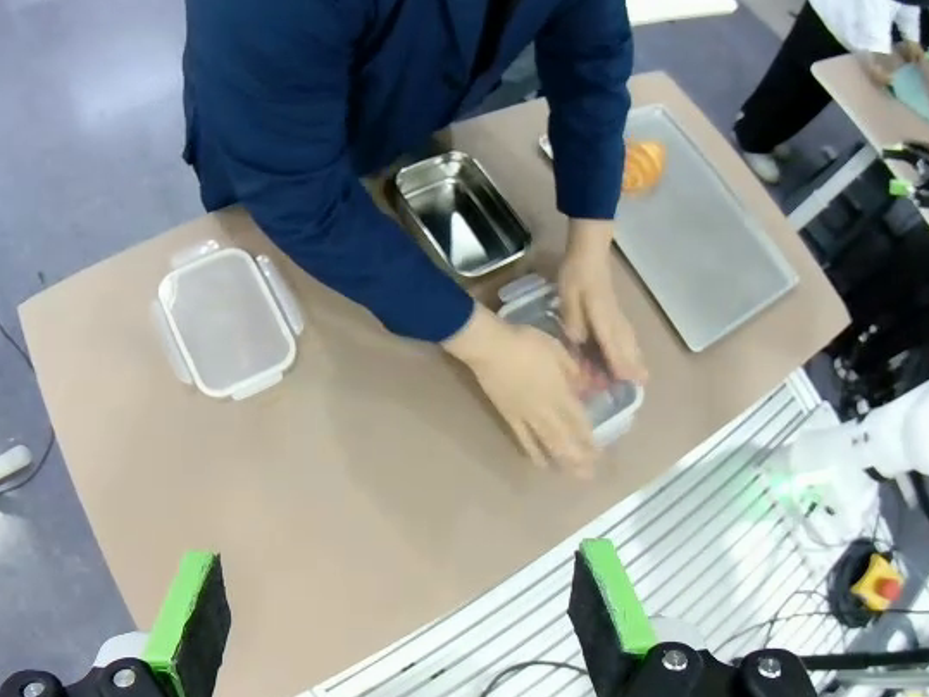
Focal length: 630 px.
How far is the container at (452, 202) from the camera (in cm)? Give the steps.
Physical size: about 18.4 cm
Edges: (419, 162), (498, 268)
Size in the image = sqrt((498 - 419)^2 + (268 - 162)^2) = 132 px
Distance = focal length * physical size / size in the image = 630 * 18.4 / 132 = 87.8 cm
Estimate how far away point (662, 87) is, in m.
1.028
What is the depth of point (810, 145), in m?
2.375
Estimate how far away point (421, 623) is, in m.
0.666
